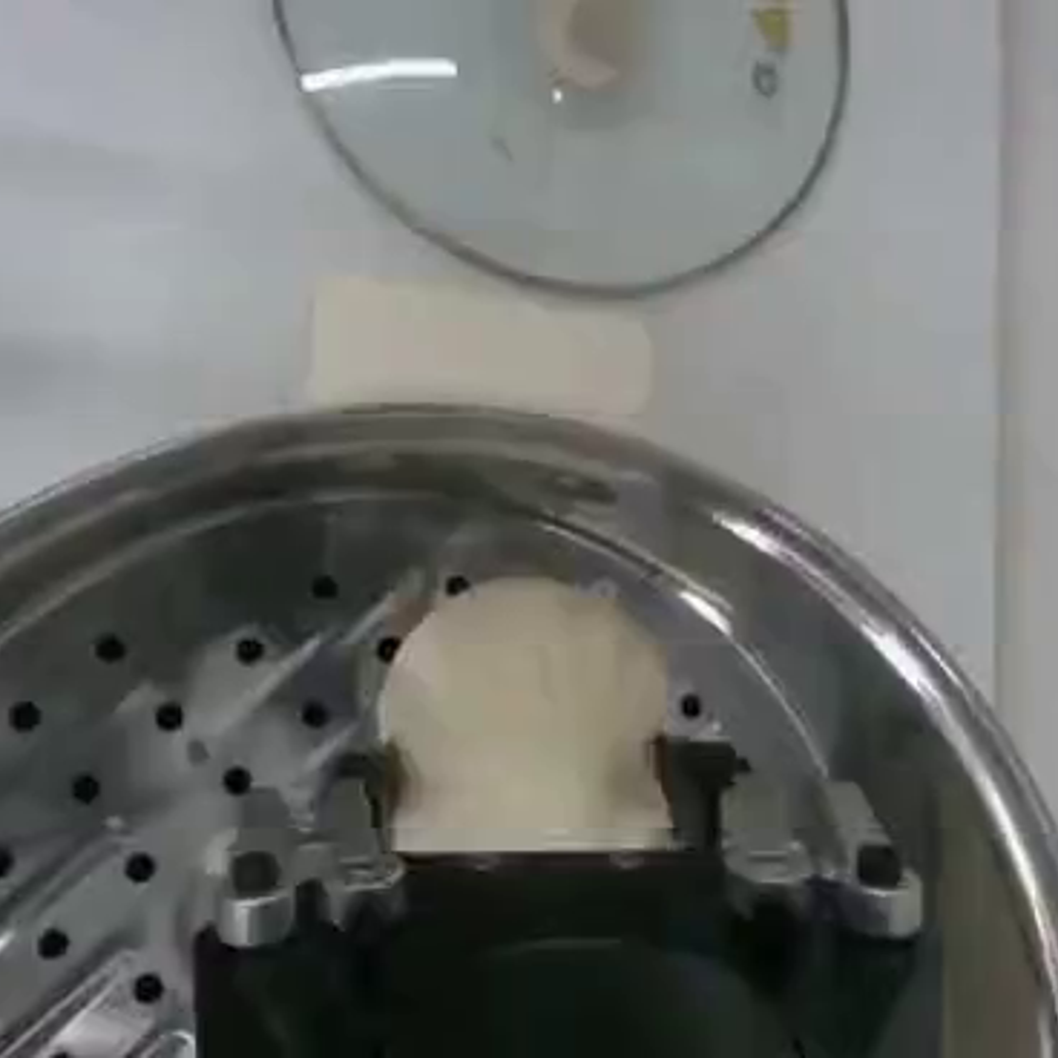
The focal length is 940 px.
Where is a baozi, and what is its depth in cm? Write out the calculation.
Location: (527, 705)
Edges: (381, 717), (668, 711)
Size in the image = √((668 − 381)² + (717 − 711)²) = 287 px
Physical size ≈ 6.0 cm
Depth = focal length × physical size ÷ size in the image = 940 × 6.0 ÷ 287 = 19.7 cm
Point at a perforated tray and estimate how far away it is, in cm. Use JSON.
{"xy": [113, 792], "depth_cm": 22.5}
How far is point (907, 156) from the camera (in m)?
0.475
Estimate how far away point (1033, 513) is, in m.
0.465
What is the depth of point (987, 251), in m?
0.480
